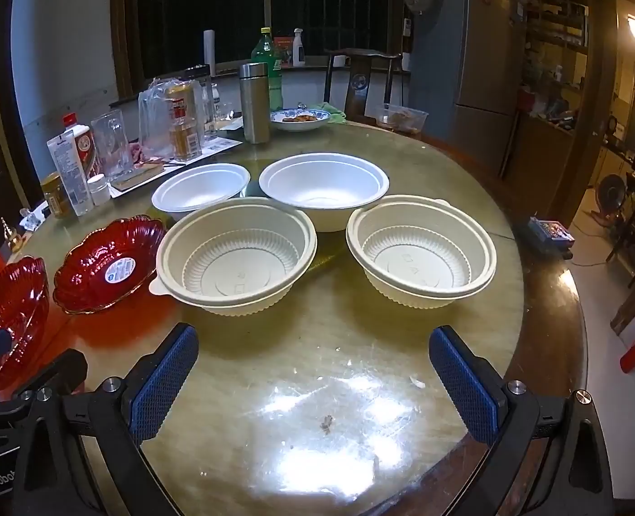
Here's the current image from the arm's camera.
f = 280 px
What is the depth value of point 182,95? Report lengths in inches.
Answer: Maybe 17.8 inches.
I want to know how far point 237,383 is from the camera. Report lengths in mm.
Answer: Roughly 214 millimetres.
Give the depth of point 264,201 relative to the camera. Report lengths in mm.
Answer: The depth is 281 millimetres.
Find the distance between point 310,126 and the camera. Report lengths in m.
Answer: Maybe 0.634 metres.
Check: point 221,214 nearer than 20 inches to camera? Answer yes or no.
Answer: Yes
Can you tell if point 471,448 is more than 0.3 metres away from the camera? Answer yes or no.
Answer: No
